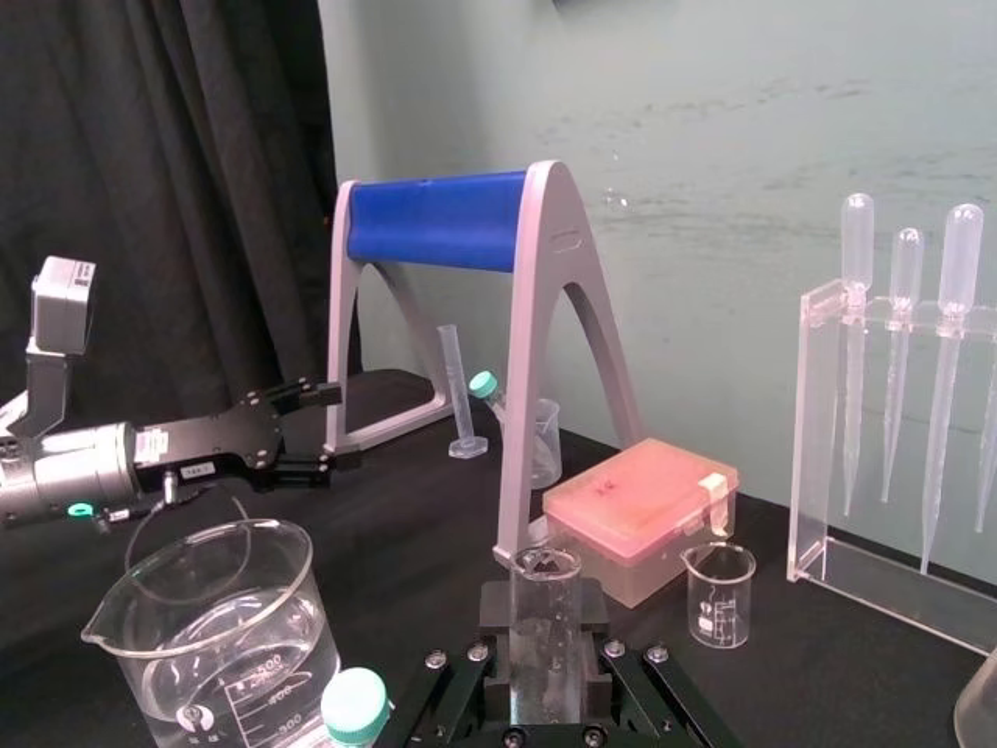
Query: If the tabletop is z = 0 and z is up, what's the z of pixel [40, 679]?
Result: It's 0.0cm up.
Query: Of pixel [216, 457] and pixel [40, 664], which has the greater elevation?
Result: Pixel [216, 457] is higher.
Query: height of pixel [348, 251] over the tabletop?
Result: It's 20.9cm up.
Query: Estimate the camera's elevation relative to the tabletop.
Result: The camera is at 28.9cm.
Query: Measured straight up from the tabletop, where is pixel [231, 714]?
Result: It's 7.7cm up.
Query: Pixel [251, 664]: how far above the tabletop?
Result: Its height is 9.6cm.
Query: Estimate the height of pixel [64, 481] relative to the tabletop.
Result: Its height is 12.8cm.
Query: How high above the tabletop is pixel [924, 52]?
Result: It's 31.2cm up.
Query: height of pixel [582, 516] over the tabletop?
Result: It's 5.1cm up.
